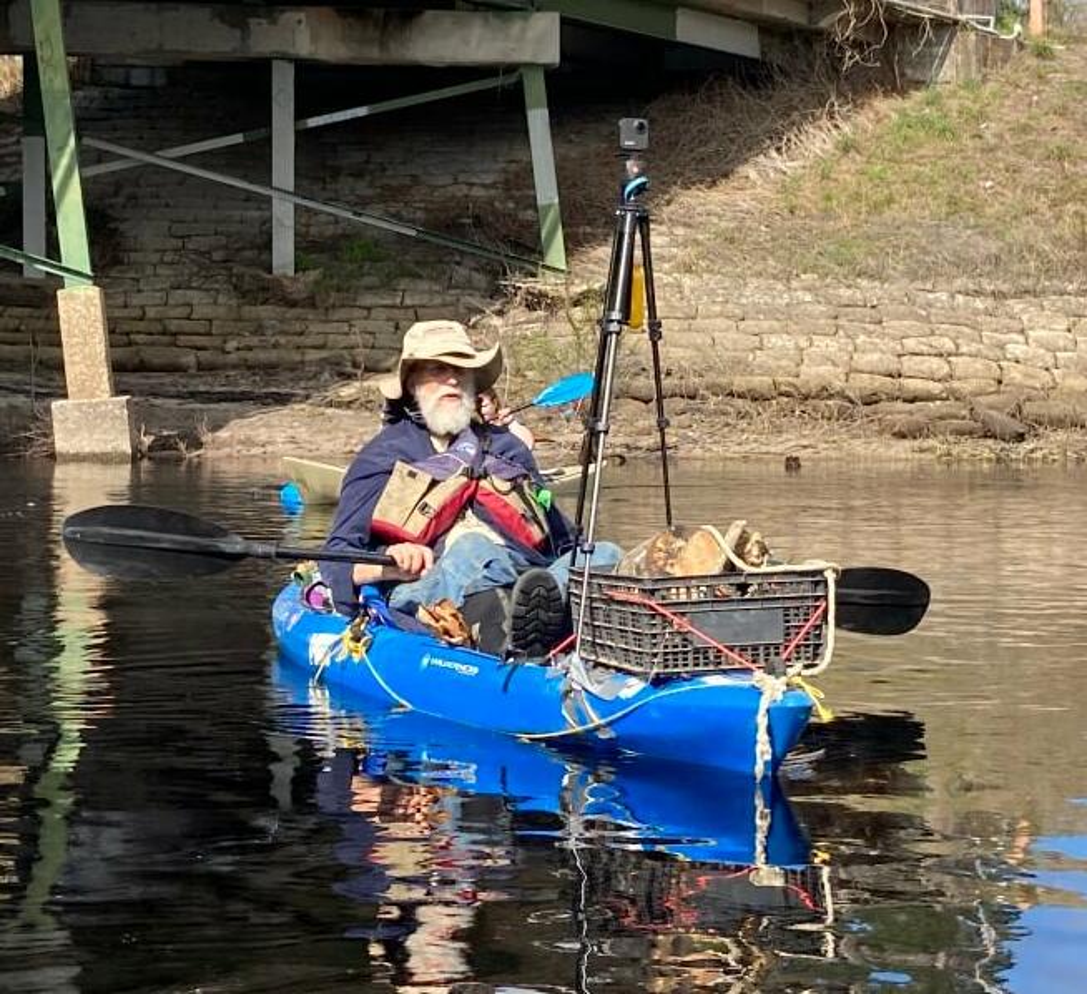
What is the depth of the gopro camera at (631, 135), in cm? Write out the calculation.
Edges: (633, 118), (633, 152)
True span ≈ 11.4 cm
Span in pixels = 152 − 118 = 34 px
Focal length ≈ 2570 px
Depth = focal length × true span / span in pixels = 2570 × 11.4 / 34 = 861.7 cm
